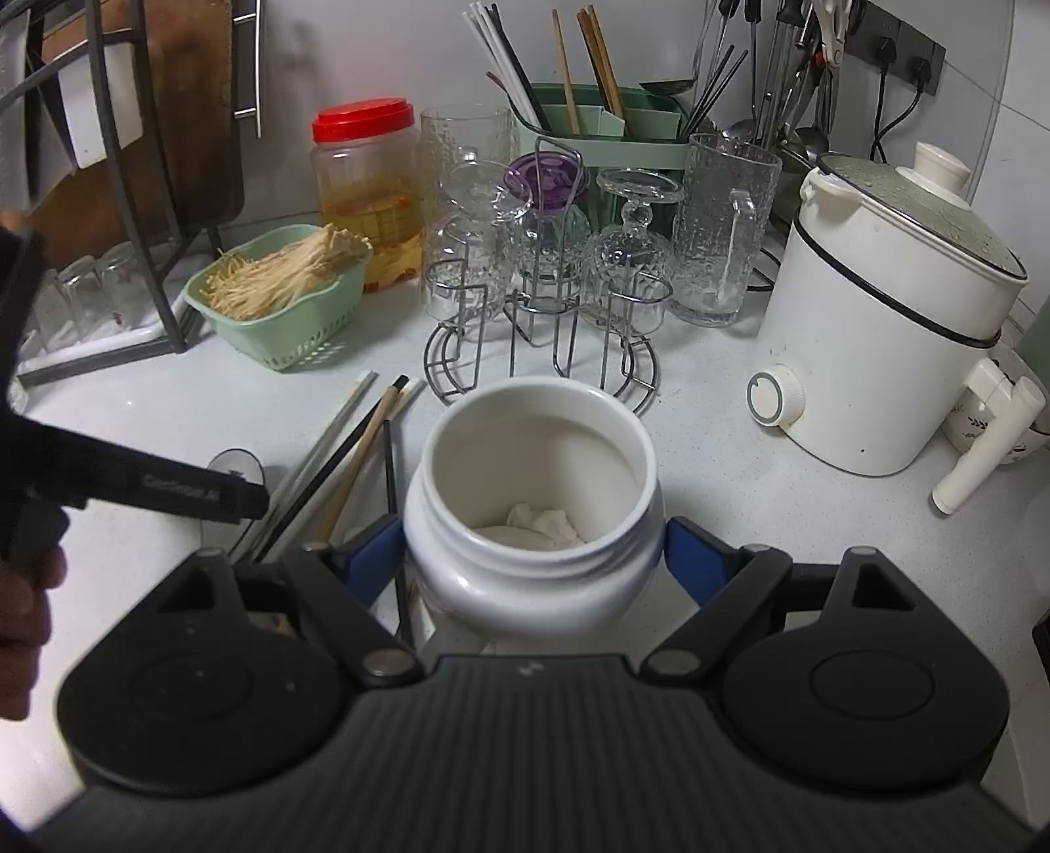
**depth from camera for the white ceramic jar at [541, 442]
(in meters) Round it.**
The white ceramic jar at [541, 442] sits about 0.16 meters away.

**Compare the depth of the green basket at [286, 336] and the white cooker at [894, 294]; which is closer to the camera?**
It looks like the white cooker is nearer.

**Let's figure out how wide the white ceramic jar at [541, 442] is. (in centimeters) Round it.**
I'd estimate 7 centimeters.

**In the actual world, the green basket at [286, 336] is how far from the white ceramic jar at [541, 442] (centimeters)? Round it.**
It comes to 24 centimeters.

